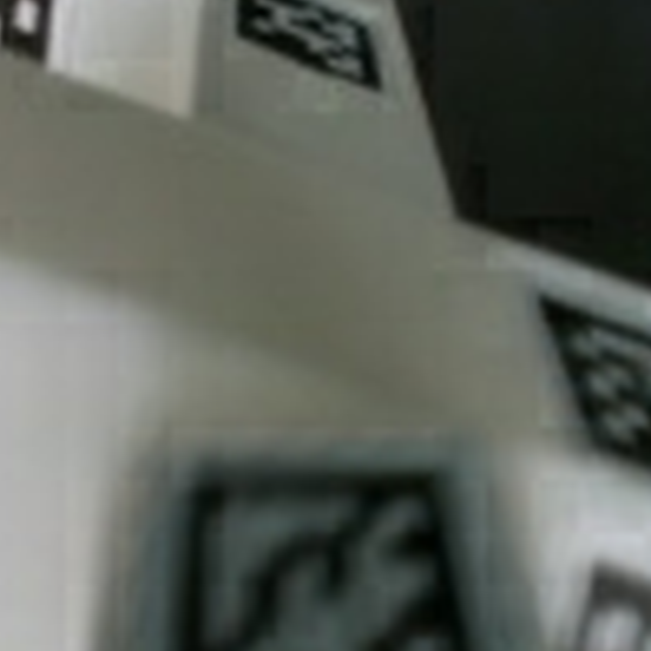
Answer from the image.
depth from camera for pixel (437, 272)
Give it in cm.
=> 9.9 centimetres, roughly.
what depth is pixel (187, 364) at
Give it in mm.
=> Pixel (187, 364) sits about 83 millimetres away.
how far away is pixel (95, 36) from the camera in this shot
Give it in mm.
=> Close to 150 millimetres.
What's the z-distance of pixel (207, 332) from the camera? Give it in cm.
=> It's about 8.3 centimetres away.
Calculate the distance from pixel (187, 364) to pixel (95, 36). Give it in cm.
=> That's roughly 7.5 centimetres.
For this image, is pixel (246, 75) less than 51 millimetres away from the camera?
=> No.
